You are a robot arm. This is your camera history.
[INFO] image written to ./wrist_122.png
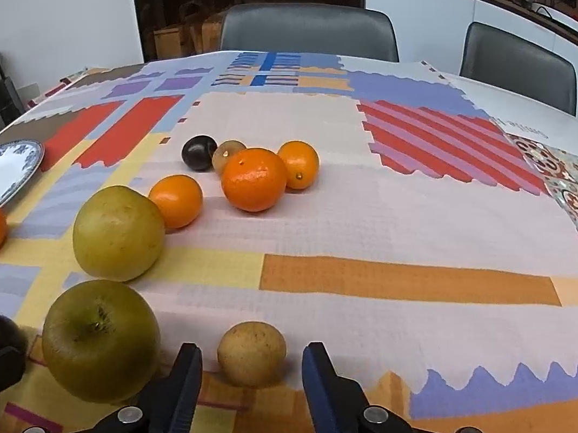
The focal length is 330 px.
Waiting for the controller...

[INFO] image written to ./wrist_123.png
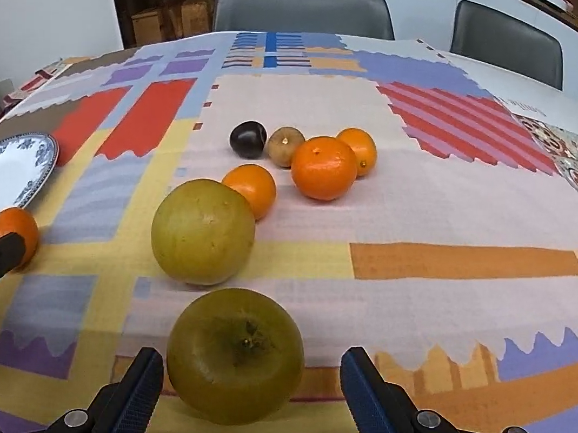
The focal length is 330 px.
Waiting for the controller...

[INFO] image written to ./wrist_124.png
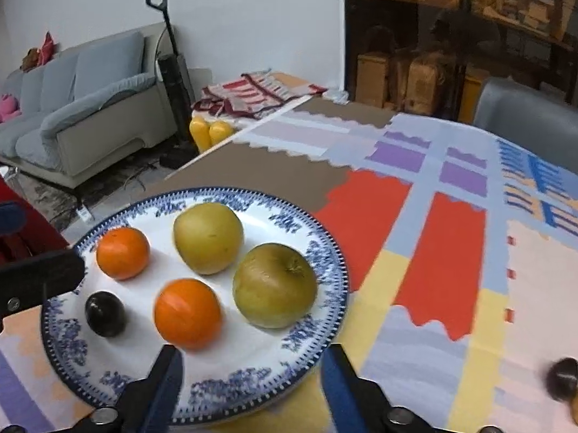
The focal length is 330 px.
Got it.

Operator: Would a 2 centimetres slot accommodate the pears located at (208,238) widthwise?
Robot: no
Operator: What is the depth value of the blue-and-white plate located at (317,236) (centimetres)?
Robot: 24.4 centimetres
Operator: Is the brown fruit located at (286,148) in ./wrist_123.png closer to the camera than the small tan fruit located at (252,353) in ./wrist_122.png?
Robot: no
